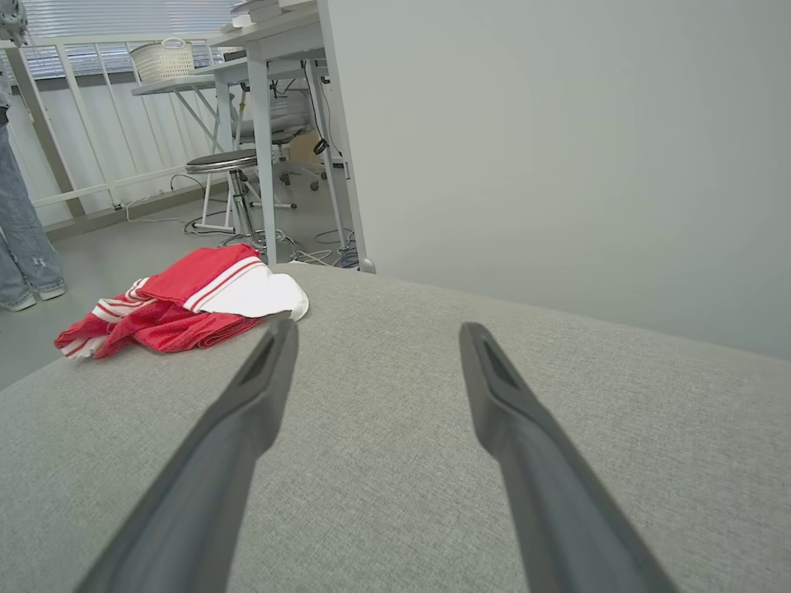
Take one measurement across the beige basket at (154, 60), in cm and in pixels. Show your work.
True size ≈ 28.3 cm
Edge pixels: (133, 64), (193, 54)
Size in pixels = √((193 − 133)² + (64 − 54)²) = 61 px
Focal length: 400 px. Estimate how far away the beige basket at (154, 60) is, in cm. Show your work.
Distance from the camera = focal length × true size / size in pixels = 400 × 28.3 / 61 = 185.6 cm
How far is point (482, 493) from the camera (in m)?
0.23
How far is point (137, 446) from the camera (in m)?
0.31
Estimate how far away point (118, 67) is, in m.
2.64
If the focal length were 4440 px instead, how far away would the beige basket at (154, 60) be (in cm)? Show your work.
Distance from the camera = focal length × true size / size in pixels = 4440 × 28.3 / 61 = 2059.9 cm
